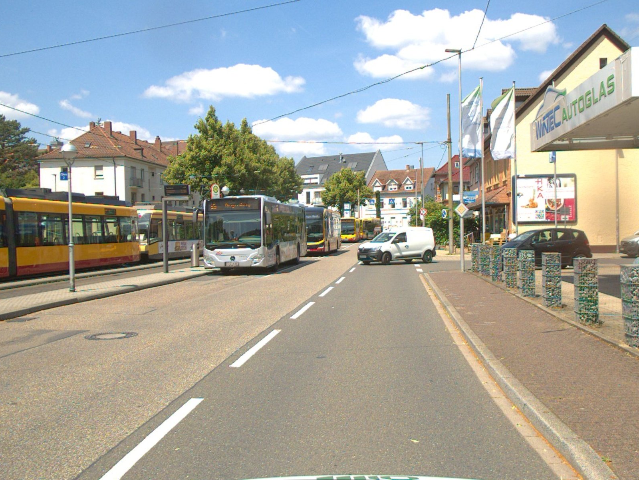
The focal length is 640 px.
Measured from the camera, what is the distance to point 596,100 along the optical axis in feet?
41.8

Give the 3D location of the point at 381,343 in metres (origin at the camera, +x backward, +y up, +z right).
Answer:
(-9.23, -1.41, 0.89)

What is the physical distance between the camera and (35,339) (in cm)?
976

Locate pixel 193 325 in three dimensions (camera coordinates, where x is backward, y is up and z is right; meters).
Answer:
(-10.89, -1.36, -2.12)

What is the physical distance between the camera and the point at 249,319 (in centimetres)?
1169

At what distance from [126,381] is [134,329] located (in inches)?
154

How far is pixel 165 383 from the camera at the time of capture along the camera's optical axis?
669 cm

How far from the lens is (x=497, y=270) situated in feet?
63.5

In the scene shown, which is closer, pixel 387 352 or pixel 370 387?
pixel 370 387

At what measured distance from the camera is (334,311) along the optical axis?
13227mm

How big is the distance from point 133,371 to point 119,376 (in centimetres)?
31

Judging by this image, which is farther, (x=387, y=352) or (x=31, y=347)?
(x=31, y=347)

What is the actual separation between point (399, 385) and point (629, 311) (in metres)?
3.34

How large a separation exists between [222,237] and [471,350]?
18864 millimetres

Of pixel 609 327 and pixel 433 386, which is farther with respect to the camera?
pixel 609 327

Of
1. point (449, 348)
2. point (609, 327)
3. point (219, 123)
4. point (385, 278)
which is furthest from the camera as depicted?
point (219, 123)

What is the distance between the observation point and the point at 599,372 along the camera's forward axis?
662 cm

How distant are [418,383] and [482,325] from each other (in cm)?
383

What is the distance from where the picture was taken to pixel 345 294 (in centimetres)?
1648

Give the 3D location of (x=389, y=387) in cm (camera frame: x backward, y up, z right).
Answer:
(-650, -142, 71)

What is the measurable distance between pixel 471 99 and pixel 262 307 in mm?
16448

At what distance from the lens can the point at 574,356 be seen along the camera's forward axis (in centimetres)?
747

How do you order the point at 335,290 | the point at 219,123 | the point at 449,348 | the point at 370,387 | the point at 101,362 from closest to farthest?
the point at 370,387, the point at 101,362, the point at 449,348, the point at 335,290, the point at 219,123
